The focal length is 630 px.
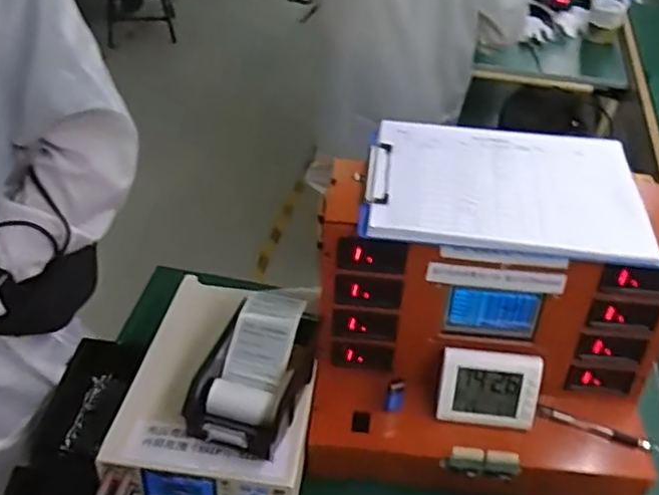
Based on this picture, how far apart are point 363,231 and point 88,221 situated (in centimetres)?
31.9

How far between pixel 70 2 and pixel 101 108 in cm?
10.8

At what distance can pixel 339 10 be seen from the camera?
1526 mm

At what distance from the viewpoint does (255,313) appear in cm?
75.6

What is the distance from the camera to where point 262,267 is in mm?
2228

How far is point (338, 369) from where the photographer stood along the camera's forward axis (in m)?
0.799

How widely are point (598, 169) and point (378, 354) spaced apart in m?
0.346

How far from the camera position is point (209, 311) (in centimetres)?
83.8

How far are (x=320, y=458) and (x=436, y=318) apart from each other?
0.824 feet

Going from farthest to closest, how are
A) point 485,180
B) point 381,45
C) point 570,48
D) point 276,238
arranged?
point 276,238
point 570,48
point 381,45
point 485,180

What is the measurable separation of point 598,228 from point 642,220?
0.166 feet

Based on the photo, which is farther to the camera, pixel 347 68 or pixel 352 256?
pixel 347 68

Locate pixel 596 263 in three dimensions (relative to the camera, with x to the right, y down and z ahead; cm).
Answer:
(28.4, 1.7, 67.4)

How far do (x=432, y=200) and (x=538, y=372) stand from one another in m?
0.233

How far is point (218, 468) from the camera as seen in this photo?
0.663 m

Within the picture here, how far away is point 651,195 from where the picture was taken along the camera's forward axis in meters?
1.199

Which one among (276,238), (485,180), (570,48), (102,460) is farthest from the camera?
(276,238)

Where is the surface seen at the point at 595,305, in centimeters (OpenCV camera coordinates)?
(30.2, 6.6, 71.9)

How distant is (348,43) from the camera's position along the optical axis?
1557mm

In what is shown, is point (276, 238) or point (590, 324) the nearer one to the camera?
point (590, 324)

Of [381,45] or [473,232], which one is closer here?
[473,232]

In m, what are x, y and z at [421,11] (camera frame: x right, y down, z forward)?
(0.202, -0.515, 1.392)

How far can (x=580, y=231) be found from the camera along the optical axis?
0.667 meters
